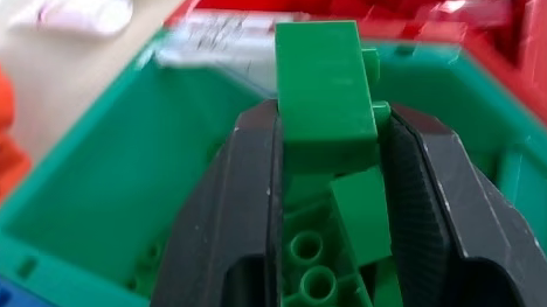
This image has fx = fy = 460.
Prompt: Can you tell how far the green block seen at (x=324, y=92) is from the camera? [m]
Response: Roughly 0.094 metres from the viewpoint.

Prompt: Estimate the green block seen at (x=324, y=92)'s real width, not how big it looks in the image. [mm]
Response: Probably around 18 millimetres.

